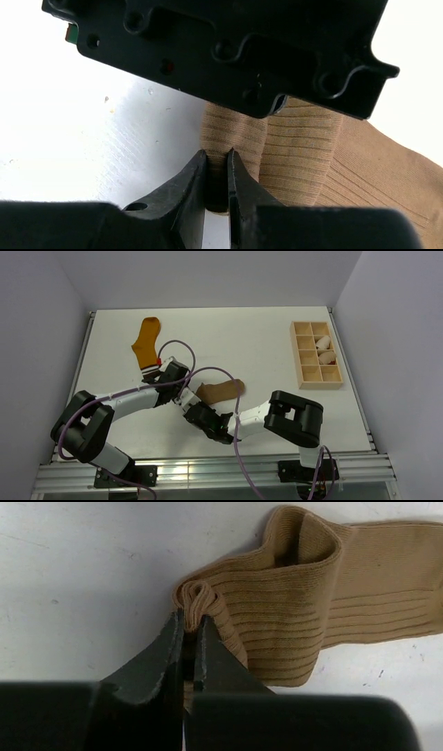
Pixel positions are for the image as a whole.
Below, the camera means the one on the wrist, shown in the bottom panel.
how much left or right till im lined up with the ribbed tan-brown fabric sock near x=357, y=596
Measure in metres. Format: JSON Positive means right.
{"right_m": 0.095}
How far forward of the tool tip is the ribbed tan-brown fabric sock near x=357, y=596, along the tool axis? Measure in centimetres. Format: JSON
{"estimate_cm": 5.0}
